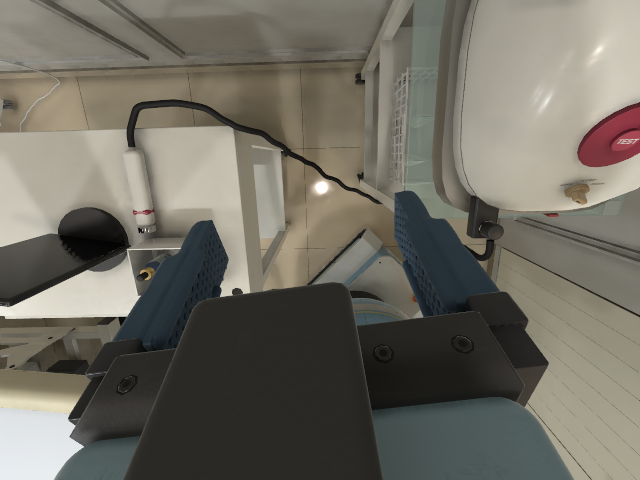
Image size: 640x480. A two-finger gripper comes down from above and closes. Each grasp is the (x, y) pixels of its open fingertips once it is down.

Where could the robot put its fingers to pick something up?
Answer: [[126, 193], [161, 188]]

